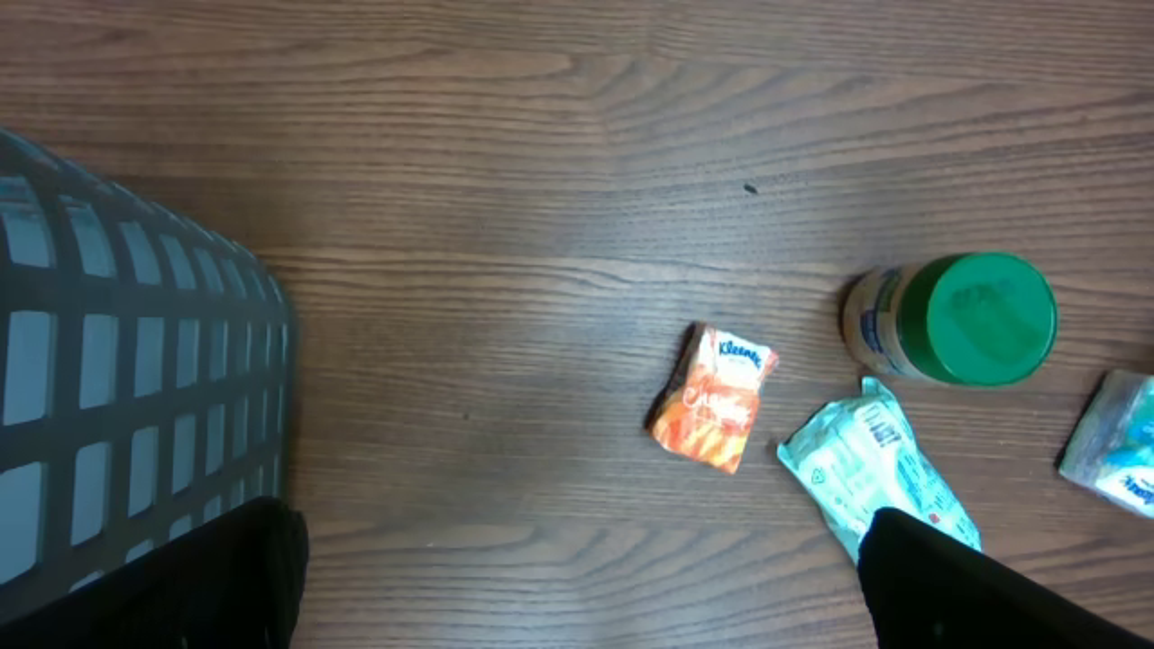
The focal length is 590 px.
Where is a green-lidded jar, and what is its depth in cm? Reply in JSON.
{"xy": [947, 318], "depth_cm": 27.7}
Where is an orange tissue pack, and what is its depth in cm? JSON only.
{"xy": [711, 397], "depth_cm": 32.6}
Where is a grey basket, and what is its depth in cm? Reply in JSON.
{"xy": [150, 323], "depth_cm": 19.2}
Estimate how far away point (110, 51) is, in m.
0.342
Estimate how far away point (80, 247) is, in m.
0.161
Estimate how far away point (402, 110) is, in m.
0.349
